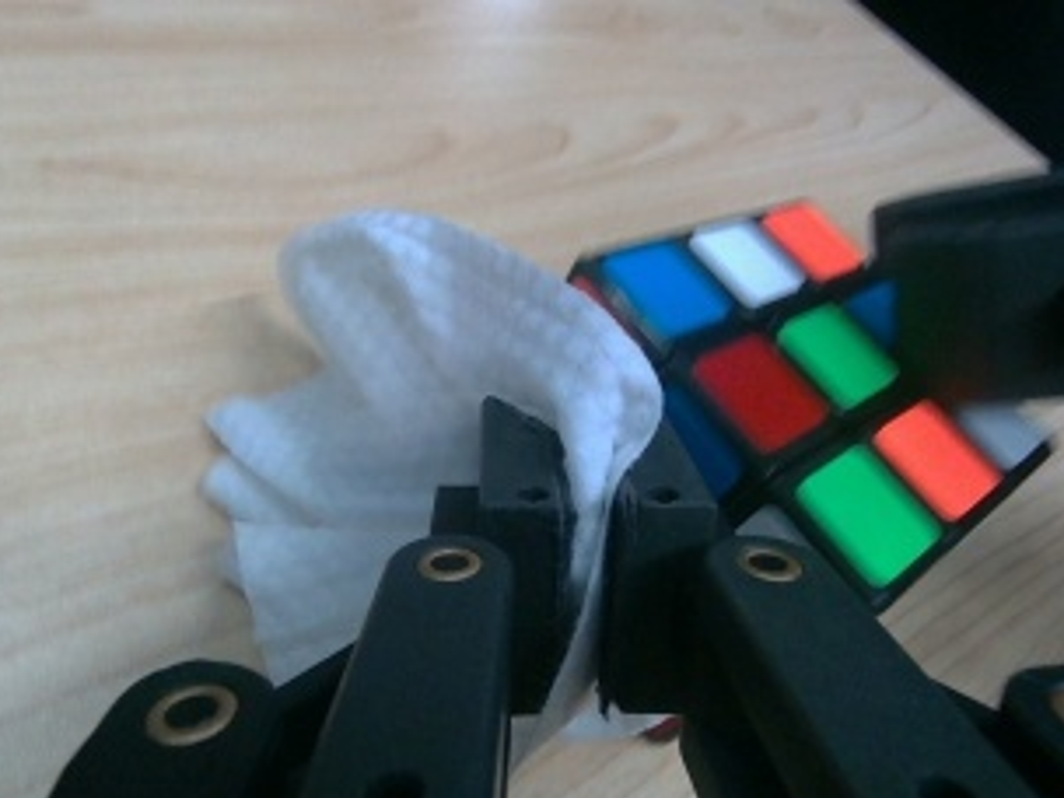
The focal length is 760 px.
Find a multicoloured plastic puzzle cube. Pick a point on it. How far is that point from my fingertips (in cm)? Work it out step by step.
Where the fingertips would meet: at (558, 471), depth ≈ 11.4 cm
Multicoloured plastic puzzle cube: at (855, 467), depth ≈ 9.2 cm
Forward = object depth - fingertip depth = 9.2 - 11.4 = -2.2 cm
Right of the fingertips ≈ 3.4 cm
Down from the fingertips ≈ -0.2 cm
Distance = √(forward² + right² + down²) = √((-2.2)² + 3.4² + (-0.2)²) = 4.1 cm
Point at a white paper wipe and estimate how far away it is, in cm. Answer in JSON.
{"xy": [446, 323], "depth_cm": 9.4}
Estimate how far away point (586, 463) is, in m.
0.080
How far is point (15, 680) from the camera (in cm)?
10.0
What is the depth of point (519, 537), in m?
0.075
